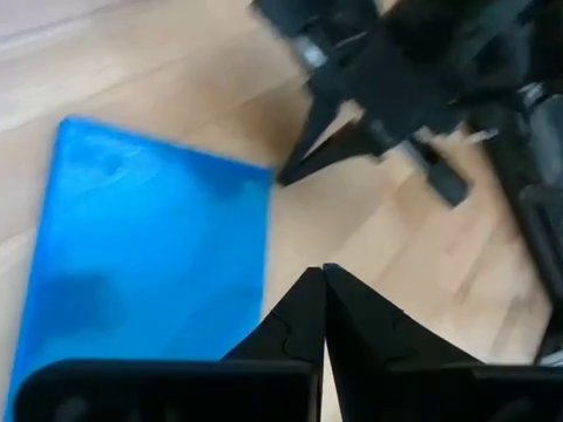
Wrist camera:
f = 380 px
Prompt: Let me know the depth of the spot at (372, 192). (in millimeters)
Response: 364

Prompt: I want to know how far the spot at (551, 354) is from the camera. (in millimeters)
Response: 531

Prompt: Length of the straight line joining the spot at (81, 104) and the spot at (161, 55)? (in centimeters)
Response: 6.6

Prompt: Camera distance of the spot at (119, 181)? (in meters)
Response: 0.225

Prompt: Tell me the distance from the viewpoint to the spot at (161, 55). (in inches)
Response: 10.0

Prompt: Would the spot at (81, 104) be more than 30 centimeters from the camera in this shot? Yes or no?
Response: no

